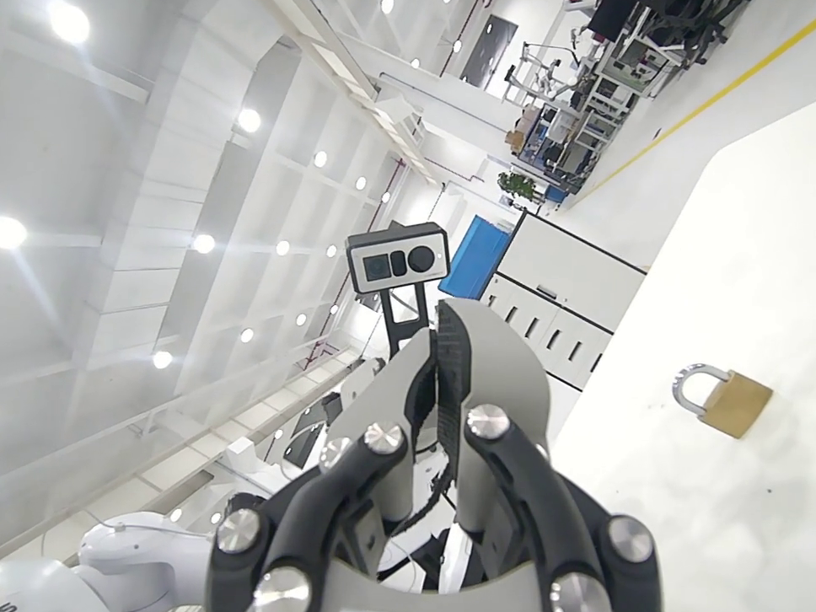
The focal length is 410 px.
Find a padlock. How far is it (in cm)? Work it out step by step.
Position in the image: (735, 403)
Edge pixels: (705, 423), (730, 371)
Span in pixels = sqrt((730 - 705)^2 + (423 - 371)^2) = 58 px
Actual span ≈ 4.3 cm
Depth = focal length * actual span / span in pixels = 410 * 4.3 / 58 = 30.4 cm
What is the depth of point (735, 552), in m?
0.25
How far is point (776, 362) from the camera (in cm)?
29.3
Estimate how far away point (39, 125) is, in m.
2.60
